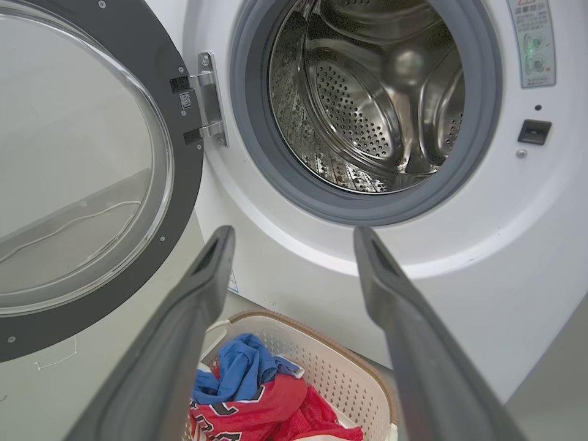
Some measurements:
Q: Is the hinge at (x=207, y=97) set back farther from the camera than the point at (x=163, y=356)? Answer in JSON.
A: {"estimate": true}
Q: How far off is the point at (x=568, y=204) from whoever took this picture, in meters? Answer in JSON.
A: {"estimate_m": 0.279}
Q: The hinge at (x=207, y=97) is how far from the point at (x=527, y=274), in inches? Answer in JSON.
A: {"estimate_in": 18.8}
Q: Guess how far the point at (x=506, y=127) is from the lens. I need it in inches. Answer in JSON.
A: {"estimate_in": 11.5}
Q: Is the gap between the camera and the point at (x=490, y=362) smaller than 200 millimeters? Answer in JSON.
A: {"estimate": false}
